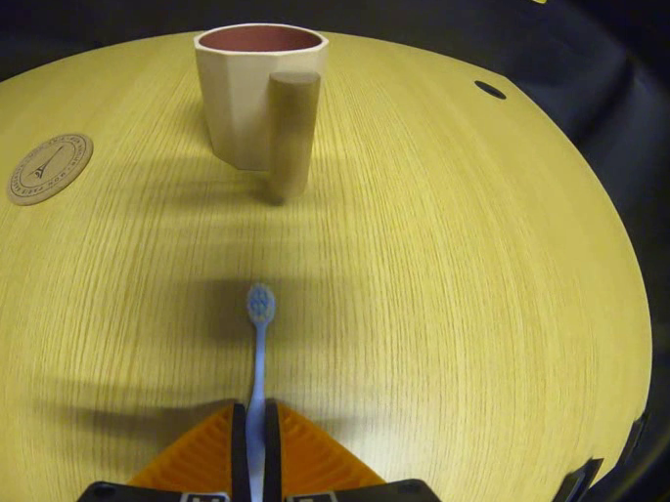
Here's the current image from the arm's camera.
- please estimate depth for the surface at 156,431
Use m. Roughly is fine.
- Its depth is about 0.12 m.
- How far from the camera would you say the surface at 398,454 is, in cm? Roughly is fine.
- It's about 14 cm away.
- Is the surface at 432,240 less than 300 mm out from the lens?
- yes
